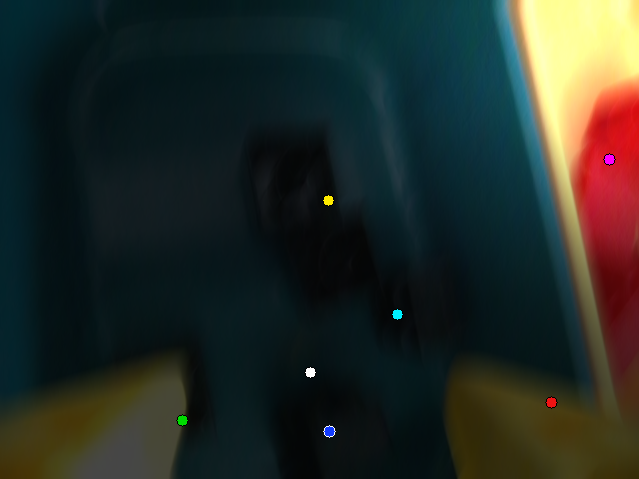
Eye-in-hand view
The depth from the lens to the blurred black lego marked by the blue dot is 4.9 in.
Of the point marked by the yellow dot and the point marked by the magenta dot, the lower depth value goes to the point marked by the yellow dot.
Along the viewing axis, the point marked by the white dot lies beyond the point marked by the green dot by 2.8 in.
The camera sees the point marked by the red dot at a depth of 2.8 in.
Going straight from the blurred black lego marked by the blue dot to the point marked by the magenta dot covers 8.0 in.
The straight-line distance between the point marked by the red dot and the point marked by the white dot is 4.1 in.
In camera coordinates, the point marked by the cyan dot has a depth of 6.0 in.
